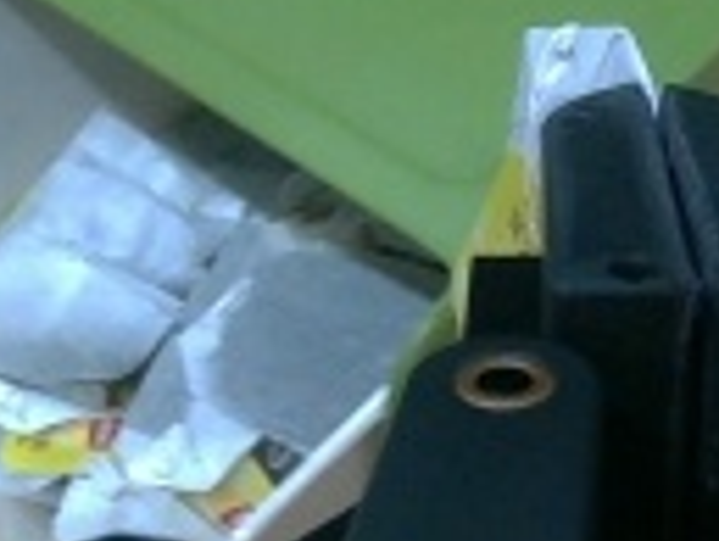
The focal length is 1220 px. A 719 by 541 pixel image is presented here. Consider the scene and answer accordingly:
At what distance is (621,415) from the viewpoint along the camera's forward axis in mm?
80

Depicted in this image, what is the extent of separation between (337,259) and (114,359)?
2.07 inches

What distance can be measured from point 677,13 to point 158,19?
0.272ft

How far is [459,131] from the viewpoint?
0.175 metres

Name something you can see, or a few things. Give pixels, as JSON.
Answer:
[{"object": "tea bag", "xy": [576, 75]}]

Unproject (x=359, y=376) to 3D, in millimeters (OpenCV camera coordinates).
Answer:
(1, 17, 206)

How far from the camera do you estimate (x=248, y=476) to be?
22.3 centimetres

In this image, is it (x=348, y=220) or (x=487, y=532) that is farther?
(x=348, y=220)

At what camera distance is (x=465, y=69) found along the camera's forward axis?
0.606 feet

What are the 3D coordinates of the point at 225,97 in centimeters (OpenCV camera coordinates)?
(-1.9, -2.6, 18.2)

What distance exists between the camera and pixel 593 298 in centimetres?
7.7

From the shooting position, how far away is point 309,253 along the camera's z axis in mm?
236

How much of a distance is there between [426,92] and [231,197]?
98 mm

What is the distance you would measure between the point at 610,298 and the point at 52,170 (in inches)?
8.12

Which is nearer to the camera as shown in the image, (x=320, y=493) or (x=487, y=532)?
(x=487, y=532)

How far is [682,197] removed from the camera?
91mm

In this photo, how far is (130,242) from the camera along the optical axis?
0.257 metres
